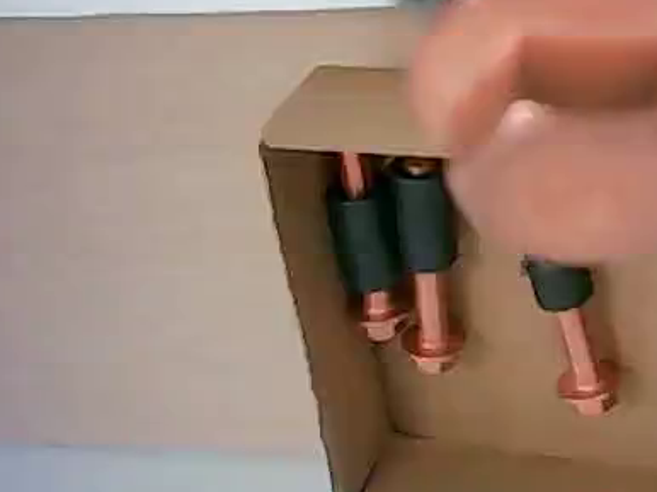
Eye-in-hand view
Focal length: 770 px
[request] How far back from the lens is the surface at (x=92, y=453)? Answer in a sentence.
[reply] The surface at (x=92, y=453) sits 0.452 m from the camera.
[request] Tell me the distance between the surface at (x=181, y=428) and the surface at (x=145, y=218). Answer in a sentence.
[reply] In the real scene, the surface at (x=181, y=428) and the surface at (x=145, y=218) are separated by 0.117 m, point to point.
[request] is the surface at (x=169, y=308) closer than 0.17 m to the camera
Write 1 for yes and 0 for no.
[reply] 0
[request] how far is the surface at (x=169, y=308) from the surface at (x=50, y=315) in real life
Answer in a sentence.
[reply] The surface at (x=50, y=315) and the surface at (x=169, y=308) are 0.071 m apart.
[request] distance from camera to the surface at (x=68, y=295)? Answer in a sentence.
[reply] From the lens, the surface at (x=68, y=295) is about 0.447 m away.
